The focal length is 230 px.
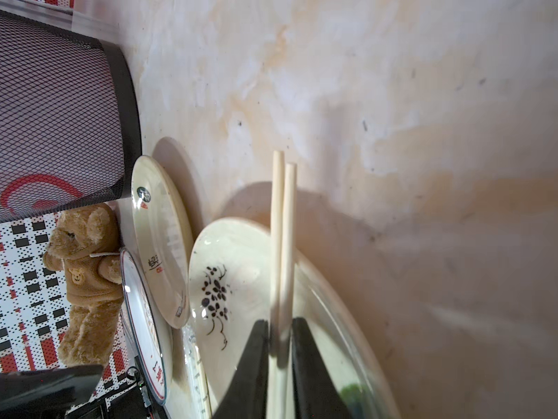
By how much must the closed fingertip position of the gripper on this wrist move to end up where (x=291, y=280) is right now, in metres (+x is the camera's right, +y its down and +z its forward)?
(0.005, -0.023, -0.003)

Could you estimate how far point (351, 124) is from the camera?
3.47 inches

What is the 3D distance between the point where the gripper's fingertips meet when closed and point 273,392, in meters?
0.017

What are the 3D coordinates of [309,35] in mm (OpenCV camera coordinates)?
(13, -66, 95)

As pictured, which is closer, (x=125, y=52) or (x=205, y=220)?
(x=205, y=220)

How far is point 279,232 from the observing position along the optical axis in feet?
0.317

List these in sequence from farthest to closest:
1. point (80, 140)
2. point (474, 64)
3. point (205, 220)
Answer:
1. point (80, 140)
2. point (205, 220)
3. point (474, 64)

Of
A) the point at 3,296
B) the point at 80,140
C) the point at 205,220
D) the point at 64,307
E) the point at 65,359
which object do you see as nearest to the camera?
the point at 205,220

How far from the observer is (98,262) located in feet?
1.495

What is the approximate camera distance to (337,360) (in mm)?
93

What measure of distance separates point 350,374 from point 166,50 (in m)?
0.239

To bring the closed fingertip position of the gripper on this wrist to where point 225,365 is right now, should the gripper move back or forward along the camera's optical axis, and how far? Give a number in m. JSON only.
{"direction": "forward", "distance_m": 0.071}

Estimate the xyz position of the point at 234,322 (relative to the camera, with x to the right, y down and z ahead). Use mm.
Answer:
(-30, 72, 160)

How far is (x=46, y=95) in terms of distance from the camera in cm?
21.3

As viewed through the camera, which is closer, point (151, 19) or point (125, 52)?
point (151, 19)

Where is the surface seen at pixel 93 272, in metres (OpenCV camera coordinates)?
(-0.357, 0.114, 0.449)

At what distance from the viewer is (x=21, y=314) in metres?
0.571

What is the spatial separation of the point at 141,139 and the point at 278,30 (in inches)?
9.11

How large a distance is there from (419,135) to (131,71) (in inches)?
12.10

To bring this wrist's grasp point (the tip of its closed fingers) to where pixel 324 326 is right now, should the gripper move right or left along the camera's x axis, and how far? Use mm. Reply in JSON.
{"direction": "right", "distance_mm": 19}

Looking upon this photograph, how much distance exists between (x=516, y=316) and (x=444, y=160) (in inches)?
1.70

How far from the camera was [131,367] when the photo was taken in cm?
55.2

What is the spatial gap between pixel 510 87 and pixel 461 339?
6.7 centimetres

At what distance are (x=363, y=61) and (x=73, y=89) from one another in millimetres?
279

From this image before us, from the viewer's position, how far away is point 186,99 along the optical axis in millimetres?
178

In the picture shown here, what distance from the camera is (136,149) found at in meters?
0.277

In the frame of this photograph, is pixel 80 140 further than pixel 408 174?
Yes
